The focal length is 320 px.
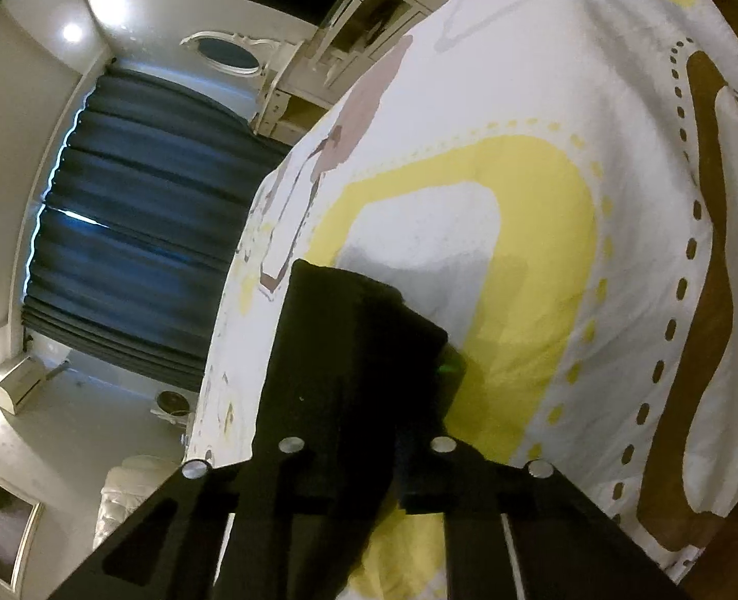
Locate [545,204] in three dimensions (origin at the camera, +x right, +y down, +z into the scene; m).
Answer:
(0.056, -0.031, 0.086)

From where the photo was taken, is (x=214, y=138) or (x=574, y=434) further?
(x=214, y=138)

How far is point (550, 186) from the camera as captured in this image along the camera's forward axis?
0.281 ft

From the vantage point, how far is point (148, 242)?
258.5cm

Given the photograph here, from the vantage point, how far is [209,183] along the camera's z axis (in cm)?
274.4

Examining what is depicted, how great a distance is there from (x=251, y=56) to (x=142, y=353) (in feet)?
10.131

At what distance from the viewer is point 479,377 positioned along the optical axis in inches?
3.69

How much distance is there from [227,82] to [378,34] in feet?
7.178

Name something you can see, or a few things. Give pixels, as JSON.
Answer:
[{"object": "pants", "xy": [347, 362]}]

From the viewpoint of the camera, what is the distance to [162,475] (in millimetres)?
1554

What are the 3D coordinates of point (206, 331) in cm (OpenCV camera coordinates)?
(-170.5, 32.9, 299.7)

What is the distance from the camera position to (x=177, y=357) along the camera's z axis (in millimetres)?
2898

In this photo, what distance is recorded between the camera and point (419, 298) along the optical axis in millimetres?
130

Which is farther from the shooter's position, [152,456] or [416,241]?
[152,456]

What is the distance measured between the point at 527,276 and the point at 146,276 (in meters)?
3.445

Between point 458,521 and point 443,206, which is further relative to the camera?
point 443,206

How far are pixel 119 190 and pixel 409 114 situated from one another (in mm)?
3491

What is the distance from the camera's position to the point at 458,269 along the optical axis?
11.4cm
